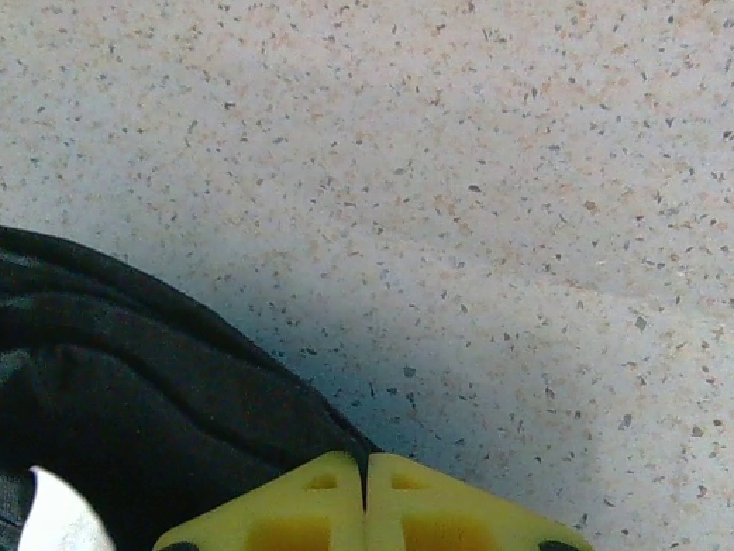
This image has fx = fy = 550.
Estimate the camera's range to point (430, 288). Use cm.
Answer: Estimated at 20 cm.
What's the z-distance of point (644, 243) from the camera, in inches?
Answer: That's 7 in.
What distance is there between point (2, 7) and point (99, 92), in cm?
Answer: About 9 cm apart.
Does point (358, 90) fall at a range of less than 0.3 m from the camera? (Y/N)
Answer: Y
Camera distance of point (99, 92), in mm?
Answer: Its depth is about 252 mm.
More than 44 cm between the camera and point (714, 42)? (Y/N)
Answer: N
